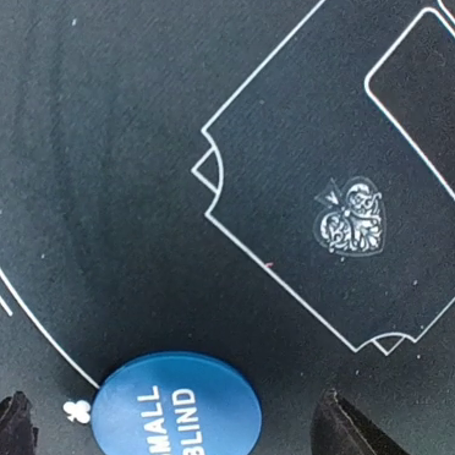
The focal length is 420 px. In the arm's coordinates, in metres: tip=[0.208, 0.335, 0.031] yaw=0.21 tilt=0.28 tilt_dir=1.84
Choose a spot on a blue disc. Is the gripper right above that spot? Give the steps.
Blue disc: pixel (176, 416)
Where the gripper would land: (174, 394)
Gap right in the picture ≈ 0.000 m
Gap up in the picture ≈ -0.007 m
Picture right, in the arm's axes = (cos(yaw), sin(yaw)) = (cos(0.21), sin(0.21)) = (0.978, 0.208)
Picture up, in the arm's axes = (-sin(yaw), cos(yaw)) = (-0.208, 0.978)
Move = gap right * picture right + gap up * picture up = 0.000 * (0.978, 0.208) + (-0.007) * (-0.208, 0.978) = (0.001, -0.007) m
New position = tip + move = (0.208, 0.335) + (0.001, -0.007) = (0.209, 0.328) m
Distance to move = sqrt(0.001^2 + (-0.007)^2) = 0.007 m
Lined up (within 0.02 m)? 0.007 < 0.02, so yes
